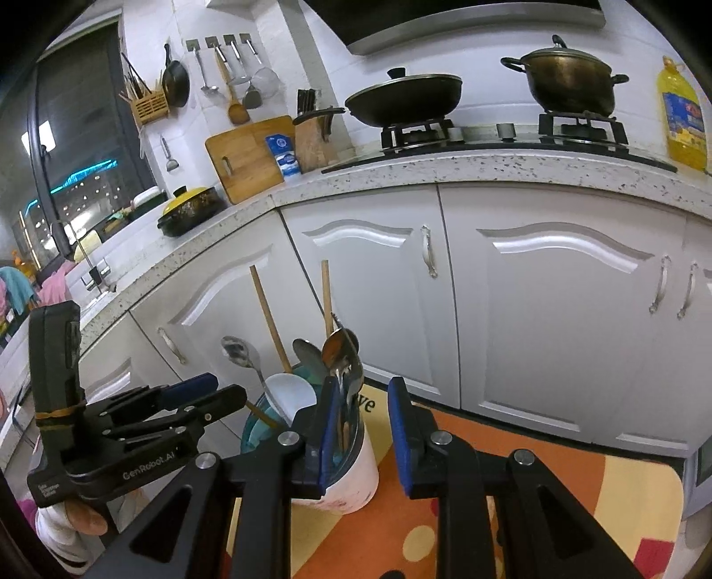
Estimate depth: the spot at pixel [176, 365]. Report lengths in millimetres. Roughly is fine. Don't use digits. five hundred forty-four millimetres
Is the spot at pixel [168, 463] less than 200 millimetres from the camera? yes
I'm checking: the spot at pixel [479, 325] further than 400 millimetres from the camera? yes
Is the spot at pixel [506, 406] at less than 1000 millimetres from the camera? yes
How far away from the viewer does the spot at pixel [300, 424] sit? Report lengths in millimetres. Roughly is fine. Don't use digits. ninety-three millimetres
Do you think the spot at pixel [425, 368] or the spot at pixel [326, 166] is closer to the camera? the spot at pixel [425, 368]
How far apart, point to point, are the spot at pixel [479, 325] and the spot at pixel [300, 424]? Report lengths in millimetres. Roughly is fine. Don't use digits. five hundred thirty-five millimetres
